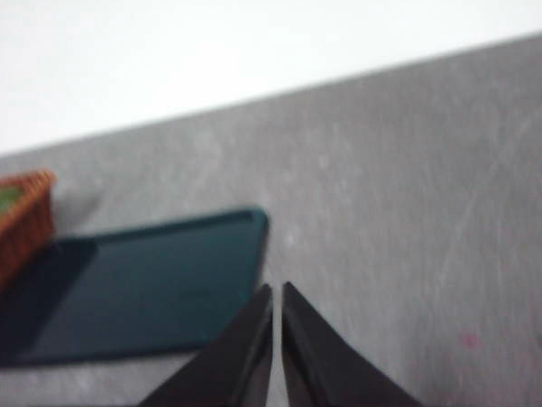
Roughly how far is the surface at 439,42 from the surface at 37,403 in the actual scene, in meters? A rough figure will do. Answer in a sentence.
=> The straight-line distance between the surface at 439,42 and the surface at 37,403 is 0.69 meters.
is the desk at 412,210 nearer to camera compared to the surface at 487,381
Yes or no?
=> No.
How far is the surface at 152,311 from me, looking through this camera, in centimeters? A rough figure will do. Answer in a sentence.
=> The surface at 152,311 appears at a camera distance of 33 centimeters.
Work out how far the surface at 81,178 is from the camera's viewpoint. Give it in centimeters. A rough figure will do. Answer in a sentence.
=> Along the camera's viewing axis, the surface at 81,178 is 63 centimeters out.
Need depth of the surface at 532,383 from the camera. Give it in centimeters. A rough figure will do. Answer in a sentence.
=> The surface at 532,383 lies at roughly 21 centimeters from the camera.
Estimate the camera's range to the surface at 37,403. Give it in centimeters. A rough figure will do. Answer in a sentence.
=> From where the picture was taken, the surface at 37,403 is about 29 centimeters away.
